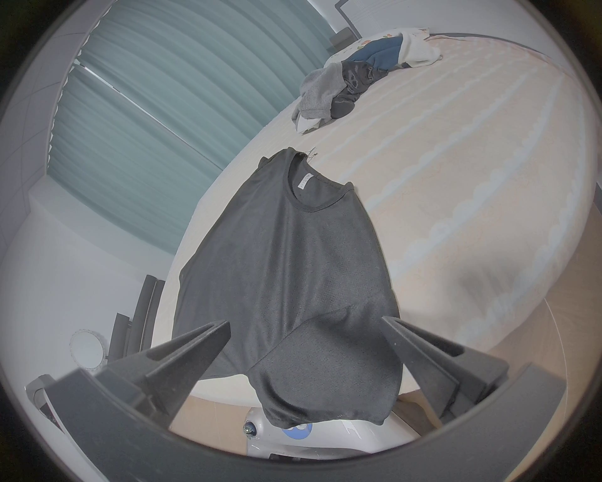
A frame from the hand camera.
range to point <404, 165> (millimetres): 163
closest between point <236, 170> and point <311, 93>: point <311, 93>
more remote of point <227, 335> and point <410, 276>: point <410, 276>
